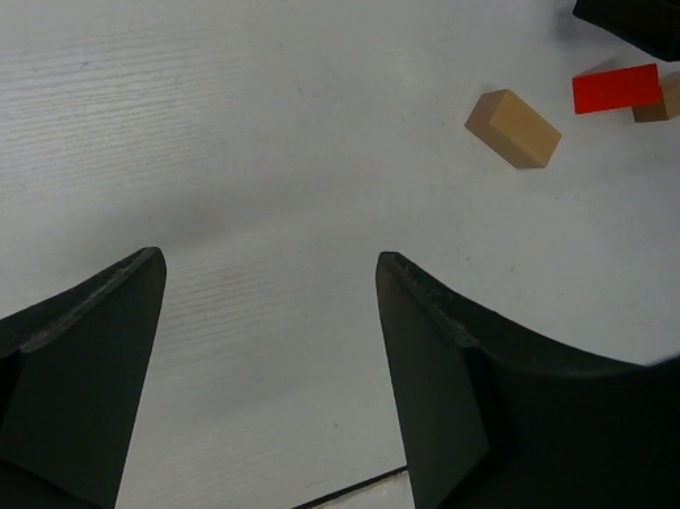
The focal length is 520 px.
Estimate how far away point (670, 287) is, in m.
0.384
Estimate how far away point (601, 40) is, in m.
0.350
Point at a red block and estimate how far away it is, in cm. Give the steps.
Pixel: (633, 85)
Edges: (614, 71), (619, 108)
Span in the image = √((619 − 614)² + (108 − 71)²) = 37 px
Physical span ≈ 2.5 cm
Distance = focal length × physical span / span in the image = 520 × 2.5 / 37 = 35.1 cm
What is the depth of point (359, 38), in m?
0.297
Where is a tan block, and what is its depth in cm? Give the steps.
Pixel: (502, 121)
Edges: (479, 101), (549, 158)
Span in the image = √((549 − 479)² + (158 − 101)²) = 90 px
Physical span ≈ 5.5 cm
Distance = focal length × physical span / span in the image = 520 × 5.5 / 90 = 31.8 cm
